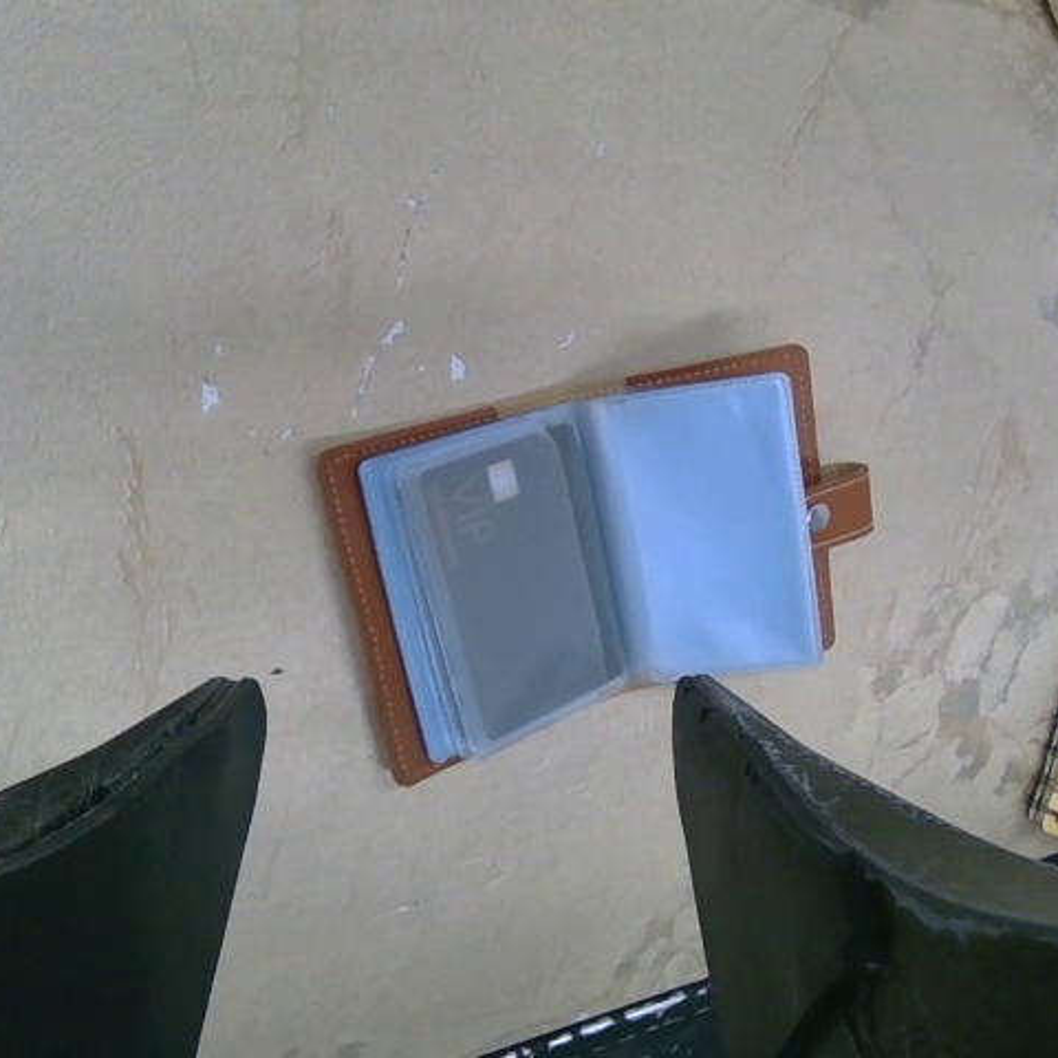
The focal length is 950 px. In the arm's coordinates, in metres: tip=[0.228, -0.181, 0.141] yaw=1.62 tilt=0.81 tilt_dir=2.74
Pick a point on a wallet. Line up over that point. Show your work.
Wallet: pixel (587, 530)
Spot straight below the gripper: (291, 574)
Offset right in the picture: about 0.089 m
Offset up in the picture: about 0.010 m
Picture right, in the arm's axes = (cos(yaw), sin(yaw)) = (cos(1.62), sin(1.62)) = (-0.049, 0.999)
Picture up, in the arm's axes = (-sin(yaw), cos(yaw)) = (-0.999, -0.049)
Move = offset right * picture right + offset up * picture up = 0.089 * (-0.049, 0.999) + 0.010 * (-0.999, -0.049) = (-0.014, 0.088) m
Goal = tip + move = (0.228, -0.181) + (-0.014, 0.088) = (0.214, -0.093) m
Length of the move = sqrt((-0.014)^2 + 0.088^2) = 0.089 m
Lined up already (within 0.02 m)? 0.089 >= 0.02, so no
